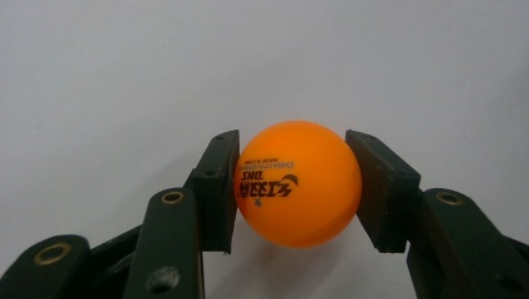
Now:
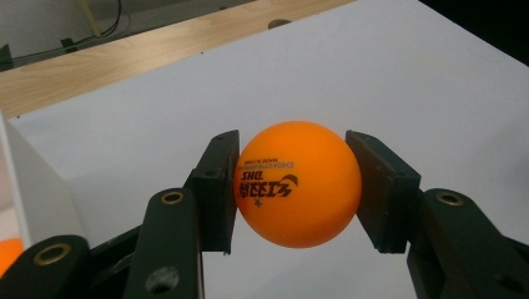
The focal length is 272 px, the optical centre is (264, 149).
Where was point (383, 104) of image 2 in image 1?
[302, 48]
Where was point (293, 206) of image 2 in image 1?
moved
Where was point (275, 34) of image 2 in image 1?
out of view
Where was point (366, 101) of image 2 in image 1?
[269, 48]
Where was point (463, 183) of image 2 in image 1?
[464, 180]
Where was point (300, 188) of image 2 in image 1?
moved
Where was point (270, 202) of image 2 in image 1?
moved
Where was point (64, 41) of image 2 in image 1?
out of view
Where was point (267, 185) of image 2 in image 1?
moved
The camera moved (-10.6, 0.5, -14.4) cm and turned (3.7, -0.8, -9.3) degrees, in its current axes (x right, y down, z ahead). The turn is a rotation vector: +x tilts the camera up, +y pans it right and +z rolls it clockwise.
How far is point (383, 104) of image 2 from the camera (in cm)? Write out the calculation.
In image 1: (302, 48)
Lens distortion: small
Without the rotation = (302, 48) rotated by (-3.7, 0.8, 9.3) degrees = (319, 75)
Parallax in x = 319 - 383 = -64 px
Pixels from centre = 319 - 264 = 55 px
Depth = (focal length × move right - pixels from centre × move ahead) / parallax = (272 × (-10.6) - 55 × (-14.4)) / (-64) = (-2883.2 - (-792)) / (-64) = -2091.2 / (-64) = 32.7 cm
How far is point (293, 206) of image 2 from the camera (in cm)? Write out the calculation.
In image 1: it moved, so can't triangulate
Depth ≈ 7.8 cm
